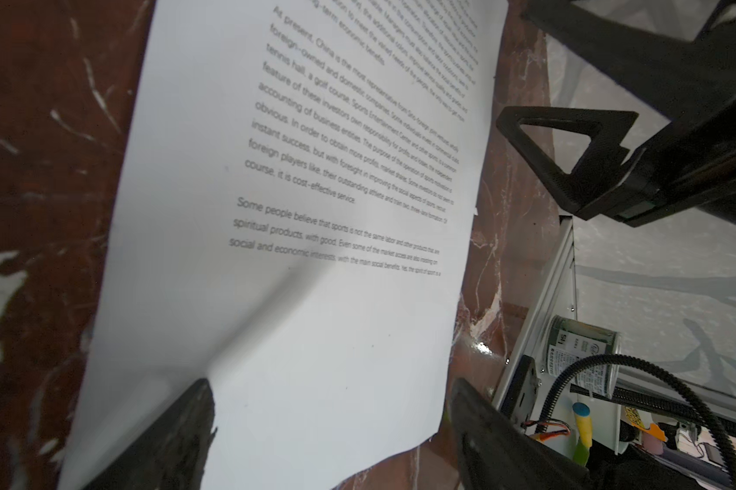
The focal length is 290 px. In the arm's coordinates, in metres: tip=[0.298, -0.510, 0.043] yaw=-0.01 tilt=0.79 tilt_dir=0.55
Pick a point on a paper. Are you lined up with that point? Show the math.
Paper: at (310, 135)
Spot straight below the gripper: (279, 361)
Error right in the picture ≈ 0.013 m
Error up in the picture ≈ 0.083 m
Picture right, in the arm's axes = (cos(yaw), sin(yaw)) = (cos(-0.01), sin(-0.01)) = (1.000, -0.010)
Picture up, in the arm's axes = (-sin(yaw), cos(yaw)) = (0.010, 1.000)
Move = error right × picture right + error up × picture up = 0.013 × (1.000, -0.010) + 0.083 × (0.010, 1.000) = (0.014, 0.083) m
New position = tip + move = (0.298, -0.510) + (0.014, 0.083) = (0.312, -0.427) m
Distance to move = √(0.014² + 0.083²) = 0.084 m
Lined up (within 0.02 m)? 0.084 ≥ 0.02, so no
